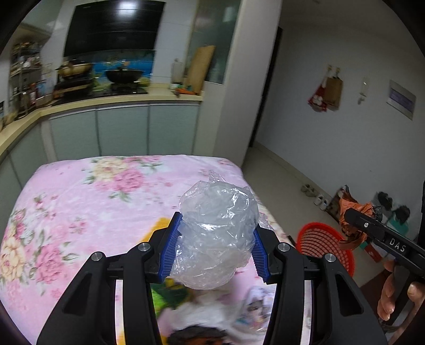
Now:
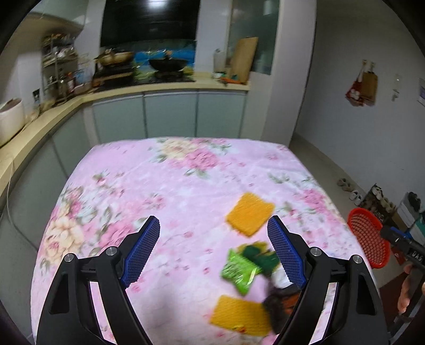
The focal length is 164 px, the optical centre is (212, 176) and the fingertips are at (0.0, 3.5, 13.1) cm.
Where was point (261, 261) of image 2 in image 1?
[166, 295]
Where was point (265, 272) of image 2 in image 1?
[172, 306]
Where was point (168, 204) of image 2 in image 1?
[89, 229]
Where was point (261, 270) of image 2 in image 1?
[168, 304]
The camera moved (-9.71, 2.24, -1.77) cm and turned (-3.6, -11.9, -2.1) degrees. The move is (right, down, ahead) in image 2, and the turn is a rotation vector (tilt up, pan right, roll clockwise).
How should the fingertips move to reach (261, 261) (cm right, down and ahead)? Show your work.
Match in image 1: (166, 295)
Lens distortion: too large to triangulate
Estimated depth ≈ 20.0 cm
Right of the camera ≈ 7.0 cm
Down from the camera ≈ 11.9 cm
Offset = (right, down, depth) - fingertips = (7.0, 11.9, 20.0) - (0.0, 3.5, 13.1) = (7.0, 8.4, 6.9) cm
Between the fingers? no
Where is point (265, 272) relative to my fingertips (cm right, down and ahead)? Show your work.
Match in image 1: (172, 306)
Lens distortion: too large to triangulate
Estimated depth ≈ 19.2 cm
Right of the camera ≈ 7.5 cm
Down from the camera ≈ 13.5 cm
Offset = (right, down, depth) - fingertips = (7.5, 13.5, 19.2) - (0.0, 3.5, 13.1) = (7.5, 10.0, 6.1) cm
Between the fingers? no
